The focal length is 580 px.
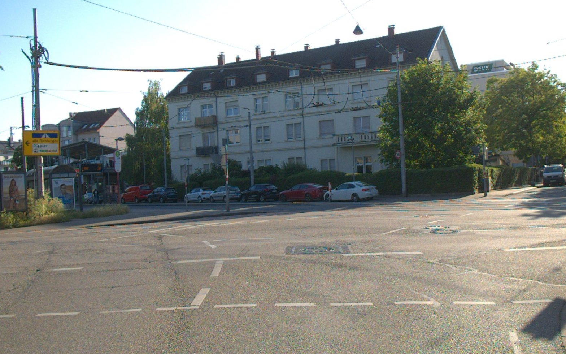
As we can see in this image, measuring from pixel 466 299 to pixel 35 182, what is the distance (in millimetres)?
35888

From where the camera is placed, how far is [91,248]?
1385 cm

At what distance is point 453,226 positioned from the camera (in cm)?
1507

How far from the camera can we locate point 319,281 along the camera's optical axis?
27.4 ft

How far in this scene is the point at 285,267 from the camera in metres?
9.71

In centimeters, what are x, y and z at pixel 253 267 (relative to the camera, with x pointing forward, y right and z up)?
(967, -49, -143)

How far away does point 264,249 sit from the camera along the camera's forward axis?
12.0 m

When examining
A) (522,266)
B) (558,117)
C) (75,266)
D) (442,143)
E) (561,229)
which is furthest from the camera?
(558,117)

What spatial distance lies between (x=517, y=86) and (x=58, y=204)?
63.3m

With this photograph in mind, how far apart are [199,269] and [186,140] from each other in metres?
69.9

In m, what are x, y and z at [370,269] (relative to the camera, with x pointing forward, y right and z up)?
(9.28, 1.41, -1.41)

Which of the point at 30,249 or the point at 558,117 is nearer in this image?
the point at 30,249

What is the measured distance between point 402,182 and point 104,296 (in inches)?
1434

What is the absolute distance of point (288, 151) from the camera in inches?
2776

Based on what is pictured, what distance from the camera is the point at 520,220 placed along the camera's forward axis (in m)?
16.4

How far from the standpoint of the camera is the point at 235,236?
15.1 m

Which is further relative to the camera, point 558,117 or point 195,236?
point 558,117

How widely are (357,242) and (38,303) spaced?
22.4ft

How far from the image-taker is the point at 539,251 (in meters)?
10.7

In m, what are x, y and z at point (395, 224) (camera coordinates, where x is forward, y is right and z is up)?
(16.45, 3.20, -1.28)

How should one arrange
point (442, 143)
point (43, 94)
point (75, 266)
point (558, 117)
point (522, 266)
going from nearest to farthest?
1. point (522, 266)
2. point (75, 266)
3. point (43, 94)
4. point (442, 143)
5. point (558, 117)

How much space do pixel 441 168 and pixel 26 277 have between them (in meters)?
34.8

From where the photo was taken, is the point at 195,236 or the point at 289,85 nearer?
the point at 195,236
